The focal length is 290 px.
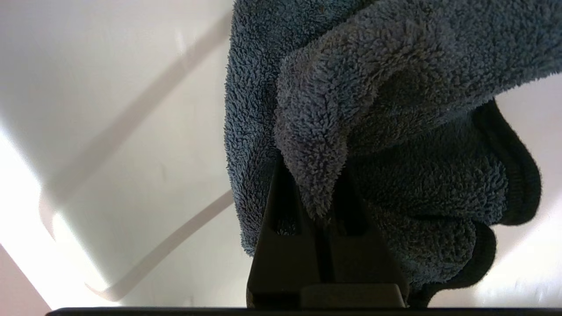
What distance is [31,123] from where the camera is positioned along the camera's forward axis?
13.5 centimetres

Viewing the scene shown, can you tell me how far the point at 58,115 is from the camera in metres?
0.13

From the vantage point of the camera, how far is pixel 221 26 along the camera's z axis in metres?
0.12

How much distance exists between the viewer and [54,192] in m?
0.15

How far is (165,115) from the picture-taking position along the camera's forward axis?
0.436 ft
